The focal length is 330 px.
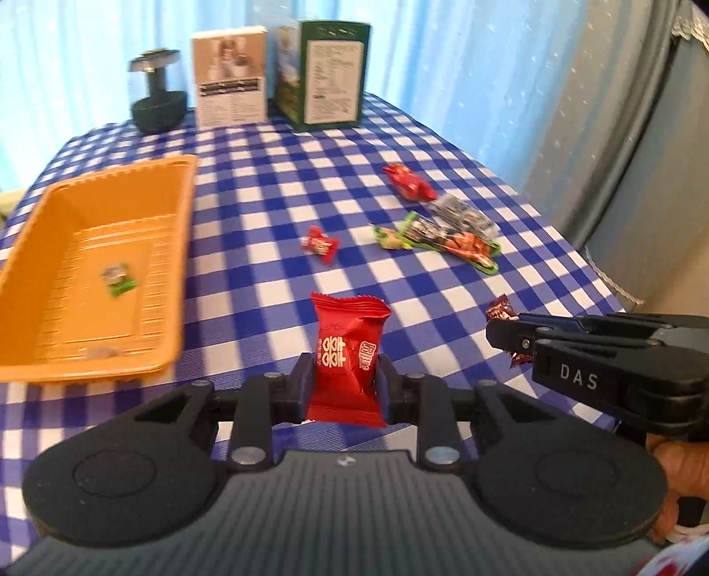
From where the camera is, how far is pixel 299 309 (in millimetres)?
287

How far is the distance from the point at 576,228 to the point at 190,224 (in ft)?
4.515

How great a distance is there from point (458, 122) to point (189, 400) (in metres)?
1.026

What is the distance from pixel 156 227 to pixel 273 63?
0.424 meters

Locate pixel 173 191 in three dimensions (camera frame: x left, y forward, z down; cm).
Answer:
(20.3, 34.2, -10.5)

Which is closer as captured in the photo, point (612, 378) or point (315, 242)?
point (612, 378)

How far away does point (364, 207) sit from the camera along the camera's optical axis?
1.310 ft

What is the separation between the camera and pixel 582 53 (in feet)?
2.278

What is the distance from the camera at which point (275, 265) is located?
0.319 m

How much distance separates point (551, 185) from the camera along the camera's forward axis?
1.073 metres

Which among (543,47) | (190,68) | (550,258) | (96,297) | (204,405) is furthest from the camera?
(543,47)

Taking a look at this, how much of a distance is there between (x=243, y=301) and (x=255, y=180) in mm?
201

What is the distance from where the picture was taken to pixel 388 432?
0.715ft

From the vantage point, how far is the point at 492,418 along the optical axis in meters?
0.073

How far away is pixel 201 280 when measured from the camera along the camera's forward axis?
0.296 m

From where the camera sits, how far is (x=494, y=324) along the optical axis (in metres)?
0.189

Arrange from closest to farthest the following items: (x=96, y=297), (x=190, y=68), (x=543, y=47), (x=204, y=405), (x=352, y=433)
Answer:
(x=204, y=405), (x=352, y=433), (x=96, y=297), (x=190, y=68), (x=543, y=47)

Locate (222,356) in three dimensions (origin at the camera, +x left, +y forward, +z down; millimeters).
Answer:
(98, 247, 61)

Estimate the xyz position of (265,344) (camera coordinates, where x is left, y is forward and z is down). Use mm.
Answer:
(65, 259, 52)

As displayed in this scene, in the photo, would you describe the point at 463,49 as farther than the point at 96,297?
Yes

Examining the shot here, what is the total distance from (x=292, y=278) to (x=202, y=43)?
0.463 metres

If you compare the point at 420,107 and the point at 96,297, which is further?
the point at 420,107

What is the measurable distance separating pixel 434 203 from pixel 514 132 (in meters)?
0.809
